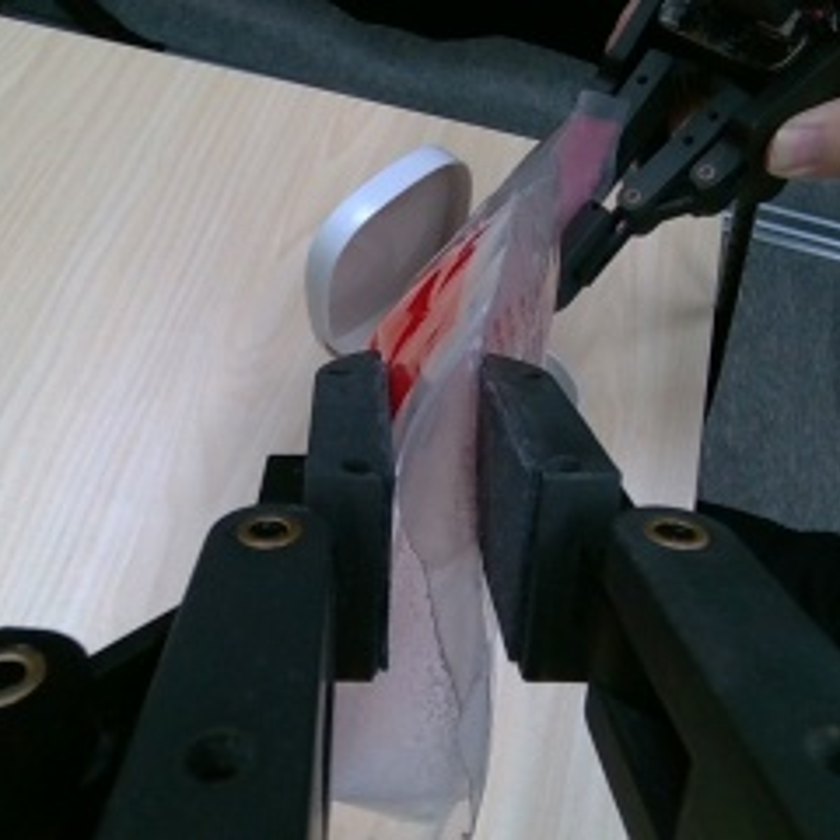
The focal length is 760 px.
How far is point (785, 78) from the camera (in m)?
0.252
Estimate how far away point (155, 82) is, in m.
0.518
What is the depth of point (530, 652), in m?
0.088
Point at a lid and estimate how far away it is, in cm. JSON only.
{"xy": [390, 225], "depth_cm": 26.1}
